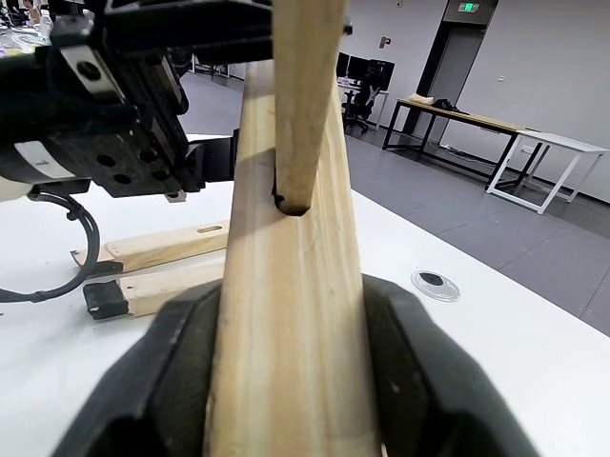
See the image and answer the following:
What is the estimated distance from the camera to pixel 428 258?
0.429m

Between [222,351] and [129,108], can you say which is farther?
[129,108]

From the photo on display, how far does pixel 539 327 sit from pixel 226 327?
407mm

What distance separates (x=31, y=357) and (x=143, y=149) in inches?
7.61

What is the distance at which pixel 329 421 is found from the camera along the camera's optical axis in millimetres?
68

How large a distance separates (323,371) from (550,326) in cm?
40.7

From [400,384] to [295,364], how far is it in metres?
0.025

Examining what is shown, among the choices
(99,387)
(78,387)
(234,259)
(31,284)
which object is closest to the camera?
(99,387)

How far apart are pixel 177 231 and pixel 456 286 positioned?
1.163 feet

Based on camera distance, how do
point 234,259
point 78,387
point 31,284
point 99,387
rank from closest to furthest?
point 99,387 < point 234,259 < point 78,387 < point 31,284

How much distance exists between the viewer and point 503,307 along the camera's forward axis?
36.2 centimetres

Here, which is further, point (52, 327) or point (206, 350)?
point (52, 327)

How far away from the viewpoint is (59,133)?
11.0 centimetres

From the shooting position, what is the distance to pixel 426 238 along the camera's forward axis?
484 millimetres

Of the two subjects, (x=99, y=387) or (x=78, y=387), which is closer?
(x=99, y=387)

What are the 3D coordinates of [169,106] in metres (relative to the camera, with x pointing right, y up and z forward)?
(-0.062, 0.068, 0.135)

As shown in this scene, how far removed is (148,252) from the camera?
0.297 m

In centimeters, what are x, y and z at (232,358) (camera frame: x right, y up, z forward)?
(-1.7, -2.7, 7.3)

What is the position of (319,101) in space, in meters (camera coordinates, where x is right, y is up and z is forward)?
(0.004, 0.035, 0.067)

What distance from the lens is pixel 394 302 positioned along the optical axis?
0.072 metres

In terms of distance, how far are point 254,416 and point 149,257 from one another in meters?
0.275

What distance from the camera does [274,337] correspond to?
0.248 ft

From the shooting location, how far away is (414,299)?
0.074 metres
